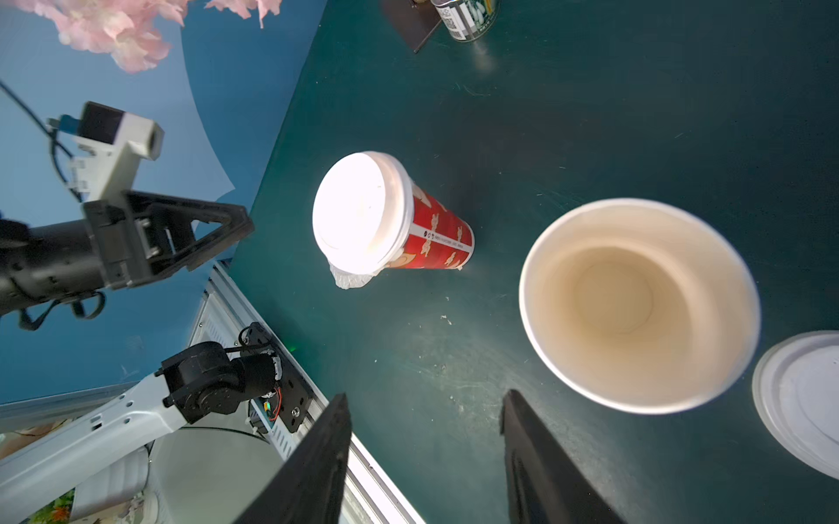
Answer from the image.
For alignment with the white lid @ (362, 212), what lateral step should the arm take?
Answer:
Left: 1.7 inches
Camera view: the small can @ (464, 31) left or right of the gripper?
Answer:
Right
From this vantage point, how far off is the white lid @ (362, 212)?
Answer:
8.4 inches
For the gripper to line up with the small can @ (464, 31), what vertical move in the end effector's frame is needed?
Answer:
Up: 6.0 inches
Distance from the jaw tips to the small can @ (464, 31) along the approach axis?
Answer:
15.9 inches
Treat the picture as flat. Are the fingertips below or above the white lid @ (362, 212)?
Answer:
Below
